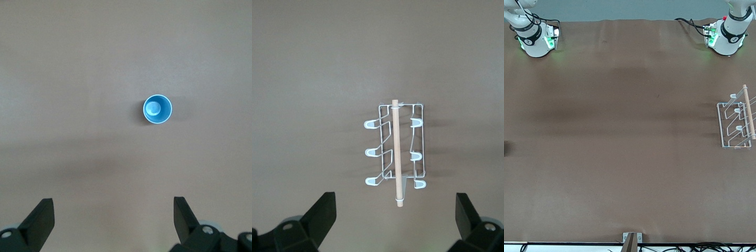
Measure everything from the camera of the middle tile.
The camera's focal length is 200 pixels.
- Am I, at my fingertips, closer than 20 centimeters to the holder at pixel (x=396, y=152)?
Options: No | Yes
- No
